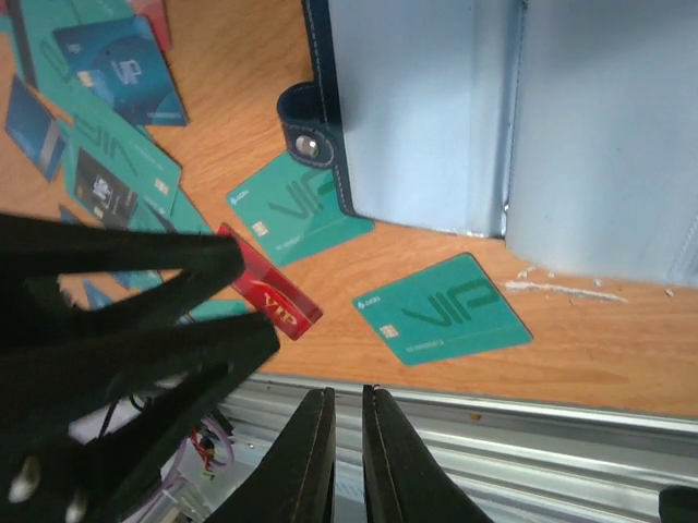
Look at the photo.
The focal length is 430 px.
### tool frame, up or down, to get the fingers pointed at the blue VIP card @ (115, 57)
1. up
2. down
1

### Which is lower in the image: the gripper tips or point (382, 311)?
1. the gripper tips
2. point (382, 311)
1

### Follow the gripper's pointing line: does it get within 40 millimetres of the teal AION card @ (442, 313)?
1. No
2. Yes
1

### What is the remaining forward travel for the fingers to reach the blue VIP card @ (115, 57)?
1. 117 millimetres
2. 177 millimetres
2

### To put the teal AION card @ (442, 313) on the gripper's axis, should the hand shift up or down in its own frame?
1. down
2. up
1

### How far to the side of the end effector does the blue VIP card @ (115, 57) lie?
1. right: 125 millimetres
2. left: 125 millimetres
2

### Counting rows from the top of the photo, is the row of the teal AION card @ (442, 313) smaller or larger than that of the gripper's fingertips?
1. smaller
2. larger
1

